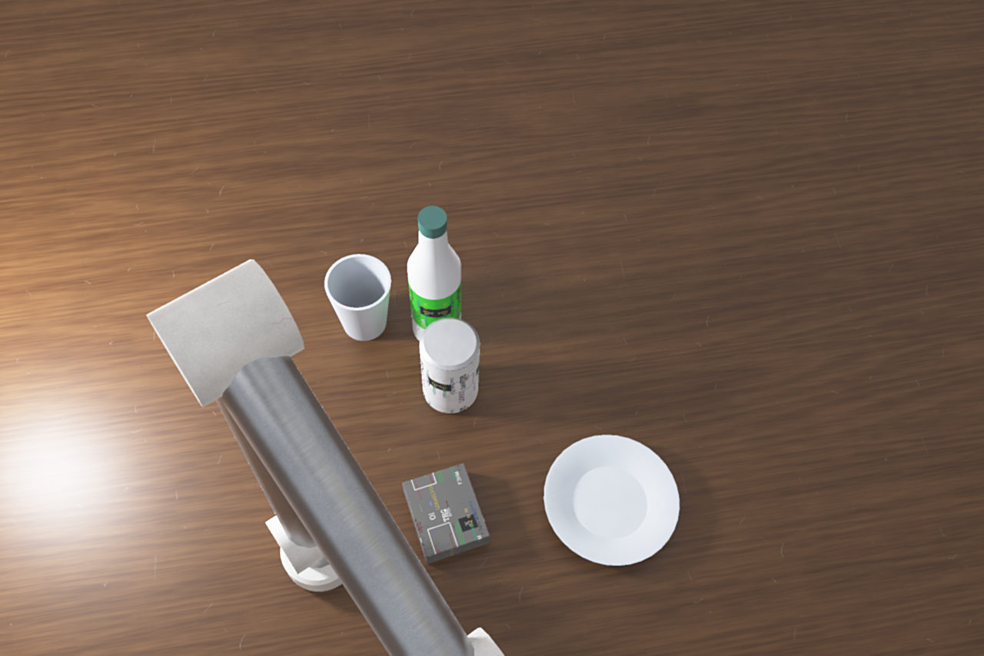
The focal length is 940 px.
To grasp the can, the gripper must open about 62 millimetres.
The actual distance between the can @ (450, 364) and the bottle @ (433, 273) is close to 102 millimetres.
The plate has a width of 151 millimetres.
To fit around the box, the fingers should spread 73 millimetres.
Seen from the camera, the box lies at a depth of 1036 millimetres.
